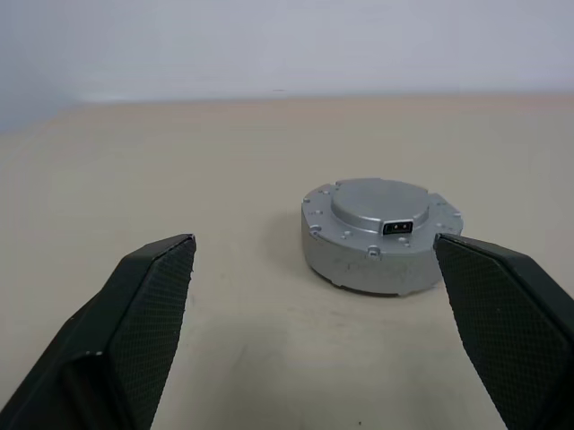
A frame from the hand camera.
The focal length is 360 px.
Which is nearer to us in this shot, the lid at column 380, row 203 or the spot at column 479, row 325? the spot at column 479, row 325
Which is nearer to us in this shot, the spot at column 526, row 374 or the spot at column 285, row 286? the spot at column 526, row 374
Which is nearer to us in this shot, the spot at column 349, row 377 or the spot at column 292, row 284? the spot at column 349, row 377
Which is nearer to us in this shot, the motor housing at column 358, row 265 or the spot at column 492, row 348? the spot at column 492, row 348
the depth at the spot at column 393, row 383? 13.4 cm
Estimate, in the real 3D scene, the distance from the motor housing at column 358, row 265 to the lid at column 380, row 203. 4.1 cm
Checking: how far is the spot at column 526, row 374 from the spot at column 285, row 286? 14.5 cm
